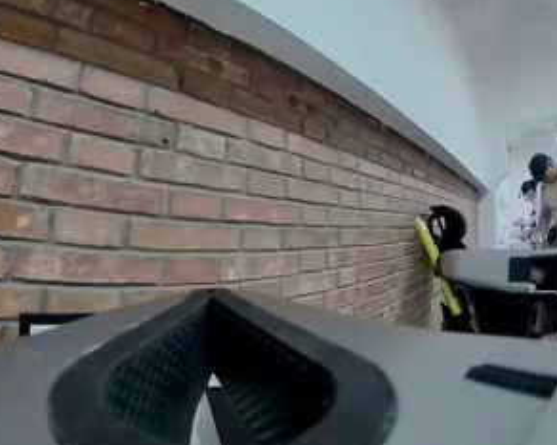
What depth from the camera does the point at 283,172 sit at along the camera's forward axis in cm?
68.3

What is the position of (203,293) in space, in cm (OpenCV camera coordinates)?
(-2.9, 2.9, 11.4)

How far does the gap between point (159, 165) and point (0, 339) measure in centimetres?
36.8

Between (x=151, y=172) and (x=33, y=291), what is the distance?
261 mm

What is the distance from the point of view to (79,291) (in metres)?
0.373

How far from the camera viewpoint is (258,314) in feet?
0.337

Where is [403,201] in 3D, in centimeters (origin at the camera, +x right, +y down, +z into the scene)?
(53.2, -7.2, 124.6)

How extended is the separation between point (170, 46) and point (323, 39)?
0.346m

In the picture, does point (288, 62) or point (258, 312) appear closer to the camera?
point (258, 312)

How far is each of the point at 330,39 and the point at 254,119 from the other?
26.8 cm

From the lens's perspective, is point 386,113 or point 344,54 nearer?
point 344,54

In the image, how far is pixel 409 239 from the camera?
1297 mm

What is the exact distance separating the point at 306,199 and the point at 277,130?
19.1 centimetres

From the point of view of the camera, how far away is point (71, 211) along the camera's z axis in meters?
0.354

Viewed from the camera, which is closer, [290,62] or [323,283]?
[290,62]

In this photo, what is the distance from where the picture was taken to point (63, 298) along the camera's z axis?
35.7 cm

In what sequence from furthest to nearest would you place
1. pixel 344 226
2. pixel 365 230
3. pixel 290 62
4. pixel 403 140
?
pixel 403 140 > pixel 365 230 > pixel 344 226 > pixel 290 62

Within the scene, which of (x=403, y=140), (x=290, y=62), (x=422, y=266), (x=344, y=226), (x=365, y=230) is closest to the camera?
(x=290, y=62)

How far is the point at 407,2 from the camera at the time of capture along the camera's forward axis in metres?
1.152

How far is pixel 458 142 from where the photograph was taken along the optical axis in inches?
64.33

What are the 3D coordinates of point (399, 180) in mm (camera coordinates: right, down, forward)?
(510, -157, 1216)

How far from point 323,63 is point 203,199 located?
0.418 meters

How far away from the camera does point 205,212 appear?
530 mm
